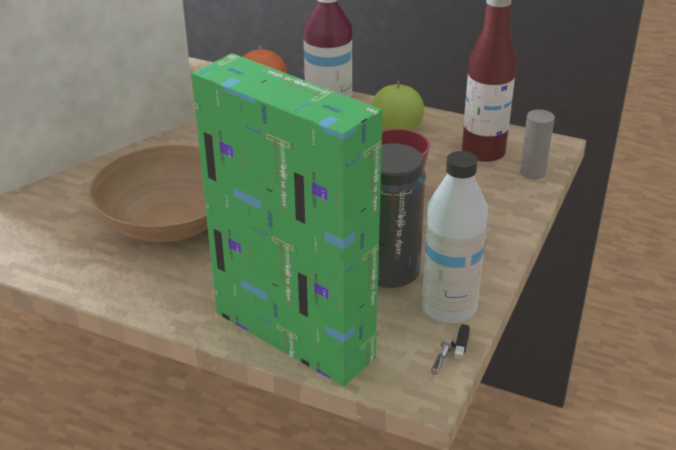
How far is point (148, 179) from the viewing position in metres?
1.182

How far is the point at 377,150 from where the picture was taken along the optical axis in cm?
79.8

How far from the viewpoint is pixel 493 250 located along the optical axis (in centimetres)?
109.5

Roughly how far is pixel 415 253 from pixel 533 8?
0.696m

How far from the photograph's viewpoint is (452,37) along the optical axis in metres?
1.634

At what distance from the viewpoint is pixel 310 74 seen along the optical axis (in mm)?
1334

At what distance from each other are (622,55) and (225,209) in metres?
0.885

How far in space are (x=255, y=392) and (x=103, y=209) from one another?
1.012 meters

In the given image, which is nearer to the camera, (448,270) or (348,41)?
(448,270)

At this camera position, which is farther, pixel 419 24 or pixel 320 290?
pixel 419 24

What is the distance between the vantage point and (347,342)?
0.887 metres

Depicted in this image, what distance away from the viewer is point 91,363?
2.118 meters

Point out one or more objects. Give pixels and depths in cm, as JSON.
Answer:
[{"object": "plug", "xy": [462, 341], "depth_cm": 95.1}, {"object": "cylinder", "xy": [536, 144], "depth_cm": 118.8}]

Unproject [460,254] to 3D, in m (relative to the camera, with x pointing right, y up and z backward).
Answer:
(0.124, -0.029, -0.938)

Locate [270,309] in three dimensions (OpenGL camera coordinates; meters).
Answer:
(-0.067, -0.085, -0.934)

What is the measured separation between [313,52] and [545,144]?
35.1 cm

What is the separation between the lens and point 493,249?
1.097 metres

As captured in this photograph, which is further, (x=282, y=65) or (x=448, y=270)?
(x=282, y=65)
